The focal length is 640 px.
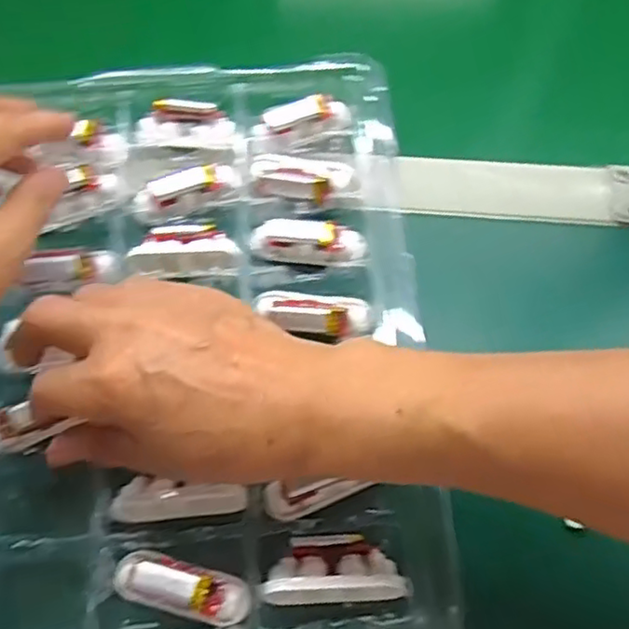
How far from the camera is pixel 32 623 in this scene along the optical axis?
0.34 metres

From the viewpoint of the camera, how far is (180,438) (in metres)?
0.25

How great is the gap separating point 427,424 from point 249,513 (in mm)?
113

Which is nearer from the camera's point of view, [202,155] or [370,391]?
[370,391]

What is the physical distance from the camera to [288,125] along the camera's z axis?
388mm

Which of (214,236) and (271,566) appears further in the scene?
(214,236)

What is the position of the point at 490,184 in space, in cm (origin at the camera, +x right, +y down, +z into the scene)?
(11.0, -8.1, 39.3)

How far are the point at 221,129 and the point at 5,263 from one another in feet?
0.56

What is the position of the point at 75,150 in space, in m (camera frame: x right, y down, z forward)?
(-0.146, -0.100, 0.385)

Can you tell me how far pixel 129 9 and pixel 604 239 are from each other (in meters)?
0.67

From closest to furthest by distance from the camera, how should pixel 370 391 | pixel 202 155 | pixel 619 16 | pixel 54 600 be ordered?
pixel 370 391 → pixel 54 600 → pixel 202 155 → pixel 619 16

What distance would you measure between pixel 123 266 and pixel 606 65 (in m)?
0.57

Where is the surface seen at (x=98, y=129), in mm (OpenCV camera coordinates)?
(-133, -114, 387)

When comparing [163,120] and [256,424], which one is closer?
[256,424]

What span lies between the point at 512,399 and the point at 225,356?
109mm

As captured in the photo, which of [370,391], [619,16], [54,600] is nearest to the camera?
[370,391]

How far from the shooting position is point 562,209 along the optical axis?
38.8cm

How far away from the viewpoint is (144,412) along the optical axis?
0.24 meters

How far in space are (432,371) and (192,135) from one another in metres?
0.23

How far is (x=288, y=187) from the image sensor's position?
0.37 meters

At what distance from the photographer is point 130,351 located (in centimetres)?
24.4

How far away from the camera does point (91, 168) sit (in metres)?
0.39

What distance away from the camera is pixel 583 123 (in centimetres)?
72.4
